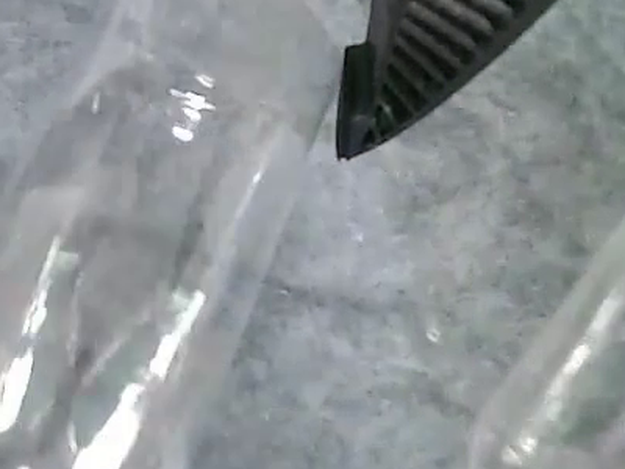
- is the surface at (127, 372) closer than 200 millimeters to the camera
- yes
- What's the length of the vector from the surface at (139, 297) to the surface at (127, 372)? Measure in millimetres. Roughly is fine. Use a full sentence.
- In the real scene, the surface at (139, 297) and the surface at (127, 372) are separated by 14 millimeters, point to point.
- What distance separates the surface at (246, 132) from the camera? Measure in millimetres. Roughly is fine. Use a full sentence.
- The surface at (246, 132) has a depth from the camera of 140 millimeters.
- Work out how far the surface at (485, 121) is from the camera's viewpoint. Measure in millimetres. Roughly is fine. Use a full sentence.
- In this image, the depth of the surface at (485, 121) is roughly 160 millimeters.
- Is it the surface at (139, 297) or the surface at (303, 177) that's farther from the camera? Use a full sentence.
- Comparing the surface at (139, 297) with the surface at (303, 177), the object at greater depth is the surface at (303, 177).
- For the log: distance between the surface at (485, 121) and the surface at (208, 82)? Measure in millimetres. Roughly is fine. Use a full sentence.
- The actual distance between the surface at (485, 121) and the surface at (208, 82) is close to 62 millimeters.
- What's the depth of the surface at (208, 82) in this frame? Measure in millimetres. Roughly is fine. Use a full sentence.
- From the viewpoint of this photo, the surface at (208, 82) is 143 millimeters away.
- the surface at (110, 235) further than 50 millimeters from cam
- yes
